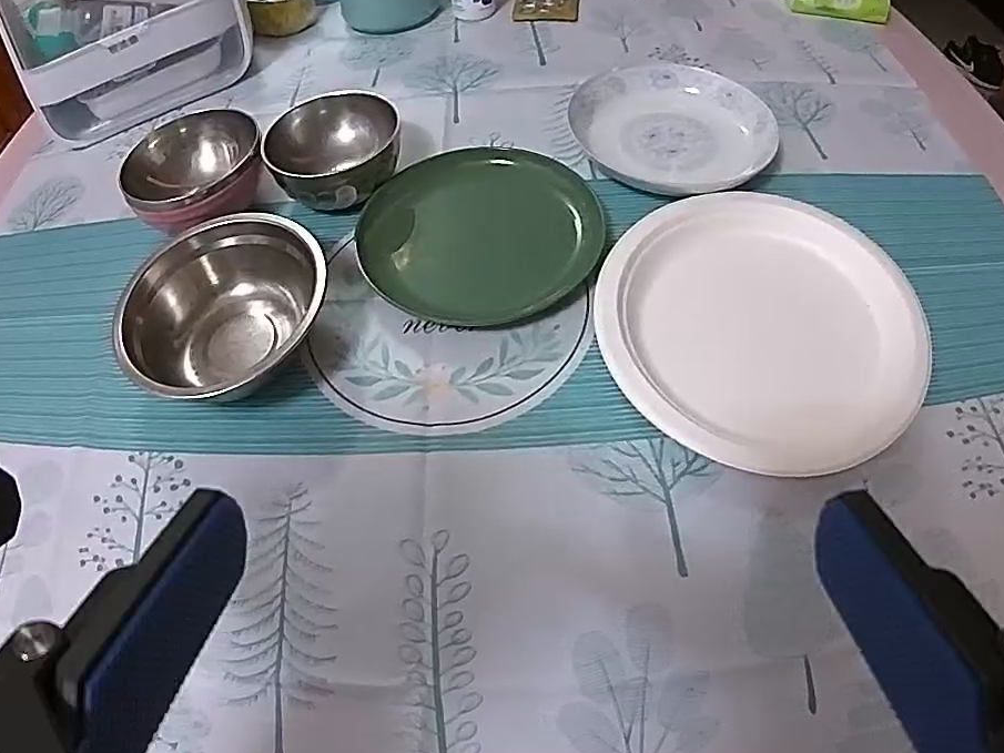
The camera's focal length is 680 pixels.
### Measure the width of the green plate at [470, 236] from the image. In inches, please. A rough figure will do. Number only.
7

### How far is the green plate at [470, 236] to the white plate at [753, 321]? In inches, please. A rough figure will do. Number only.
8

